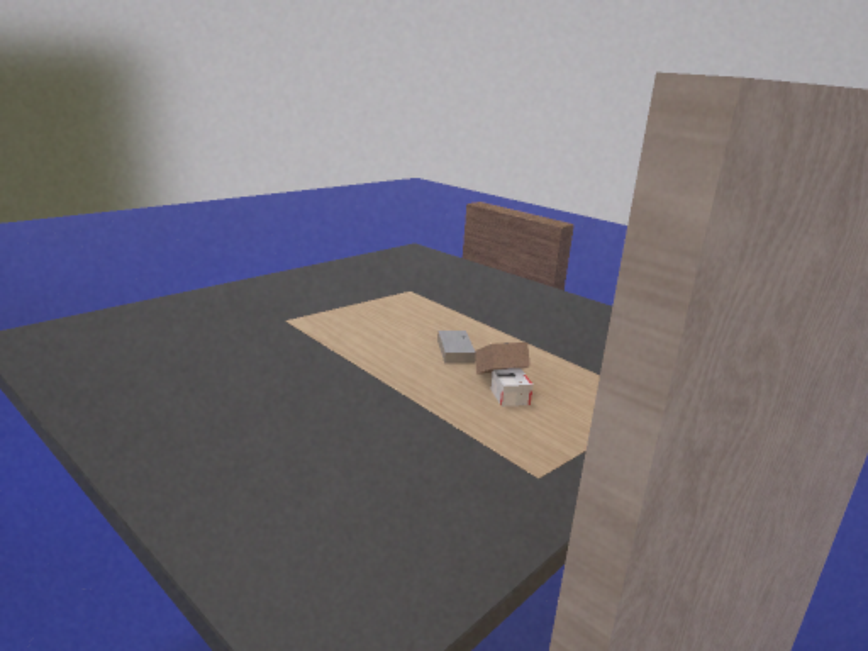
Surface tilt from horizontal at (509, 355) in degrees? 58 deg
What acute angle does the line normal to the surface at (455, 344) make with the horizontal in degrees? 89 deg
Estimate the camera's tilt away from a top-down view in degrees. 67 deg
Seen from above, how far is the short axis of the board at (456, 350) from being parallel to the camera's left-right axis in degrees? 9 deg
